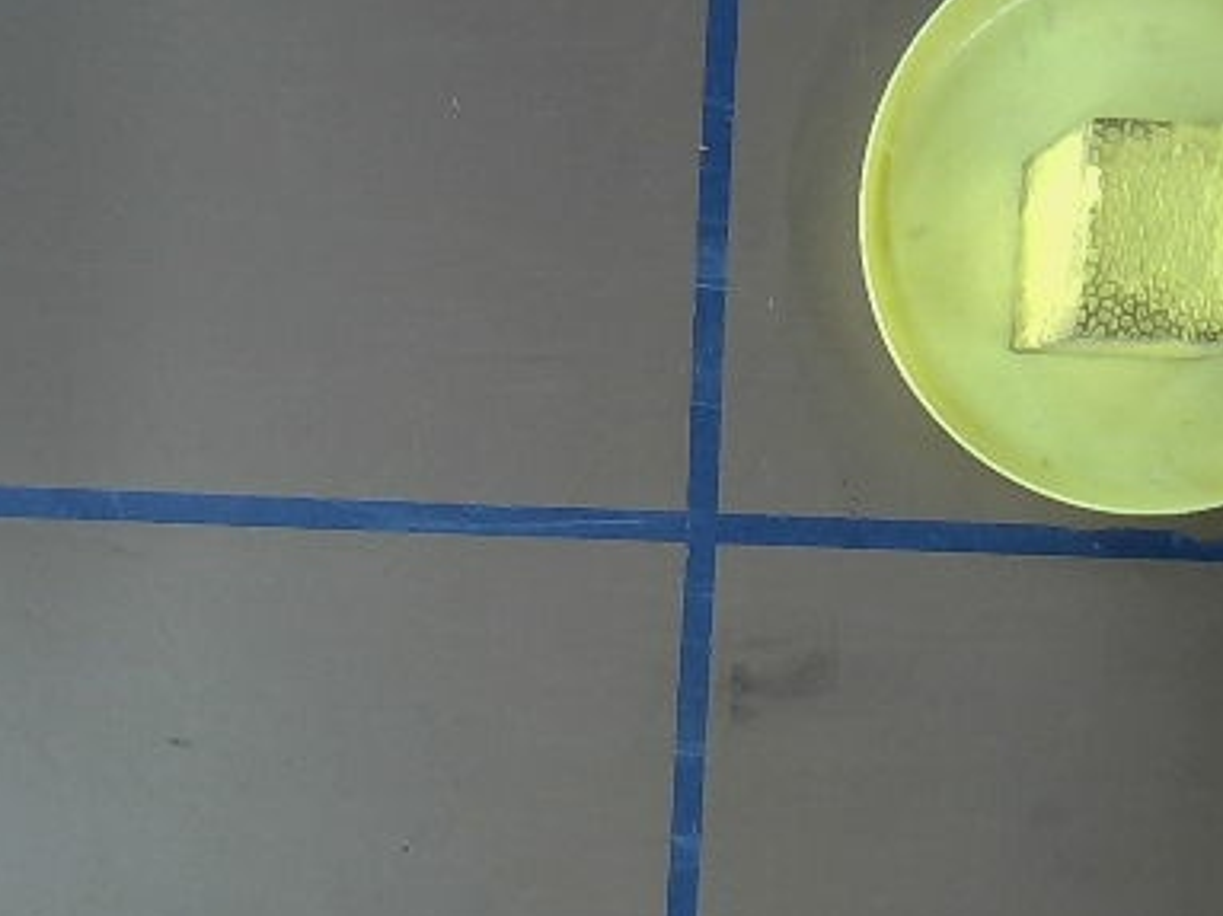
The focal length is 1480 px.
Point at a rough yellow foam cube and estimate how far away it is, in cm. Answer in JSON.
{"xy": [1151, 221], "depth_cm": 40.7}
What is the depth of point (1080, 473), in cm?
47.0
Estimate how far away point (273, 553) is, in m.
0.476
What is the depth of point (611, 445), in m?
0.475
